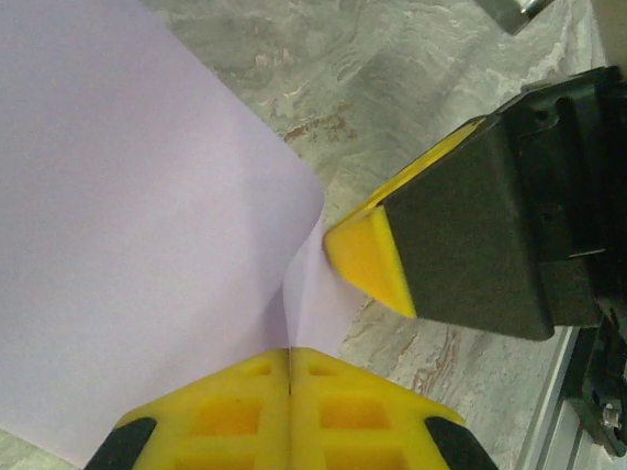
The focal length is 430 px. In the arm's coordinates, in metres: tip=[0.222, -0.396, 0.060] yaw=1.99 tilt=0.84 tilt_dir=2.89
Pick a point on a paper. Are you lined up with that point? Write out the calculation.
Paper: at (118, 216)
Spot straight below the gripper: (204, 349)
Offset right in the picture: about -0.028 m
Offset up in the picture: about 0.038 m
Picture right, in the arm's axes = (cos(yaw), sin(yaw)) = (cos(1.99), sin(1.99)) = (-0.407, 0.913)
Picture up, in the arm's axes = (-sin(yaw), cos(yaw)) = (-0.913, -0.407)
Move = offset right * picture right + offset up * picture up = -0.028 * (-0.407, 0.913) + 0.038 * (-0.913, -0.407) = (-0.023, -0.041) m
Target = tip + move = (0.222, -0.396) + (-0.023, -0.041) = (0.199, -0.437) m
Distance to move = sqrt((-0.023)^2 + (-0.041)^2) = 0.047 m
Lined up (within 0.02 m)? 0.047 >= 0.02, so no
